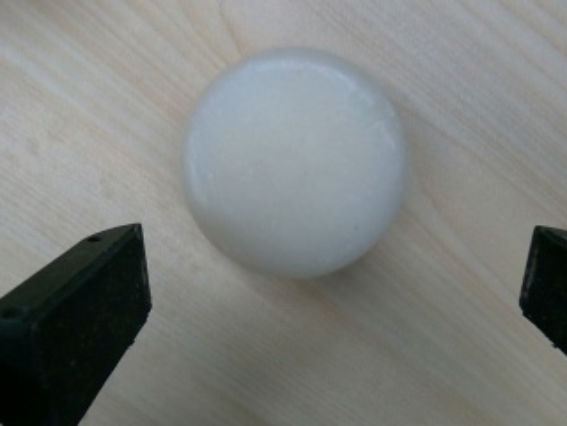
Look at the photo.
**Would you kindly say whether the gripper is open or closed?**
Open

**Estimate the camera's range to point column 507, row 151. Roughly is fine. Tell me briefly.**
Around 136 millimeters.

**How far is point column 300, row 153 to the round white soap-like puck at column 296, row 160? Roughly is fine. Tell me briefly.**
Around 2 millimeters.

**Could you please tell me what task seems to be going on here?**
Picking up a round white object

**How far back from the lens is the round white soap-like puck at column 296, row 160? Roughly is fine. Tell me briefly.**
About 109 millimeters from the camera.

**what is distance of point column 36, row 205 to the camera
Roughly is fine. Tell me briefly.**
142 millimeters, roughly.

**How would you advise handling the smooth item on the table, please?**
Grip it gently from opposite sides

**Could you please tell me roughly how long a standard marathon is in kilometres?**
A standard marathon is about 42.2 kilometres long.

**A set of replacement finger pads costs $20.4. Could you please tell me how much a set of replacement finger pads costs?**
A set of replacement finger pads costs $20.4.

